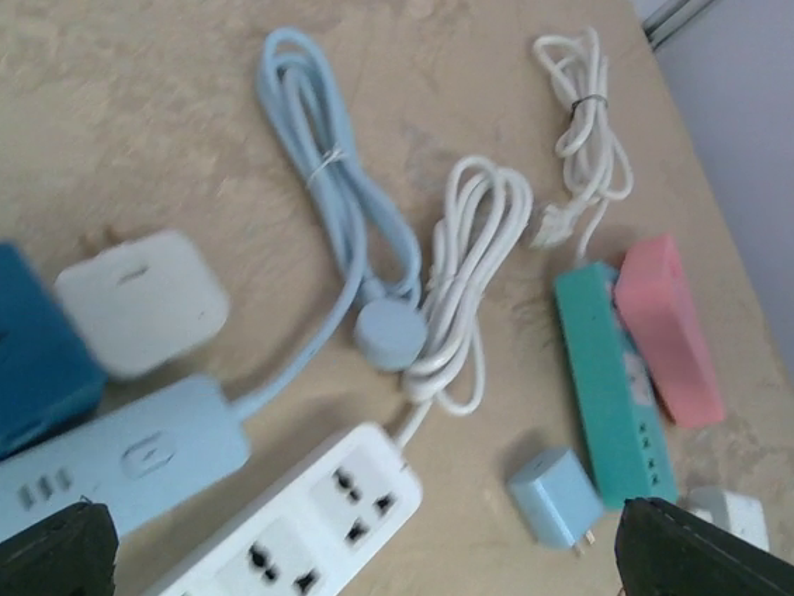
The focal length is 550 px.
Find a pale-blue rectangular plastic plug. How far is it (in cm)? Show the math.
Pixel: (554, 492)
Endpoints: (535, 459), (579, 540)
Apparent span = √((579 − 535)² + (540 − 459)²) = 92 px
Physical span ≈ 4.9 cm
Depth = focal length × physical span ÷ apparent span = 550 × 4.9 ÷ 92 = 29.3 cm
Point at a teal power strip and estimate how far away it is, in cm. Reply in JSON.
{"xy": [616, 399], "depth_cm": 34.2}
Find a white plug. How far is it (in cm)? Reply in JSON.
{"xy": [731, 512], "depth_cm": 36.9}
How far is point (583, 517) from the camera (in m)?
0.31
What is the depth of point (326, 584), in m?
0.23
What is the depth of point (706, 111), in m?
0.63
